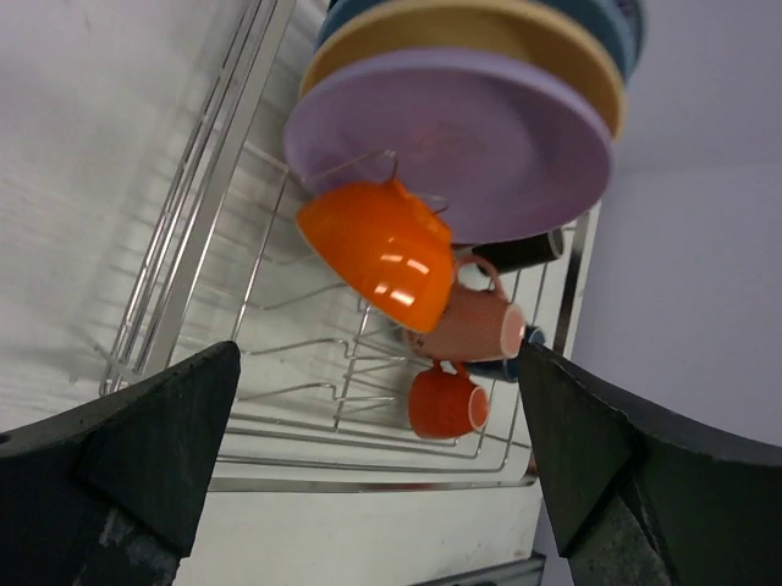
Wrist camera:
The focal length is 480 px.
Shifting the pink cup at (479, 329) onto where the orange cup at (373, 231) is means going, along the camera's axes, 0.078 m left, 0.062 m up and 0.110 m back.
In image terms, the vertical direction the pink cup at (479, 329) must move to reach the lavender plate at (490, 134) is up.
